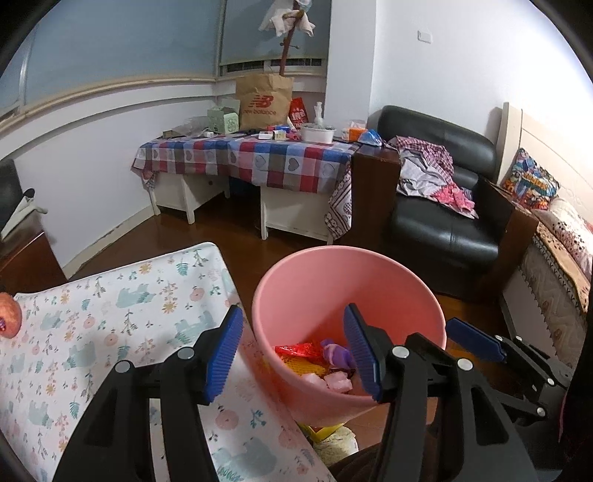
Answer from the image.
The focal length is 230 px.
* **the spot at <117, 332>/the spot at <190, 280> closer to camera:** The spot at <117, 332>.
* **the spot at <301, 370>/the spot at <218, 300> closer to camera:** The spot at <218, 300>.
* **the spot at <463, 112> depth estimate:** 0.976 metres.
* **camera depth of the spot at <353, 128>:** 1.094 metres.
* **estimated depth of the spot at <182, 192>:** 1.240 metres.
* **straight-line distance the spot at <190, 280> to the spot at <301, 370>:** 0.223 metres.
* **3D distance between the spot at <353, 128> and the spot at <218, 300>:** 1.176 metres.
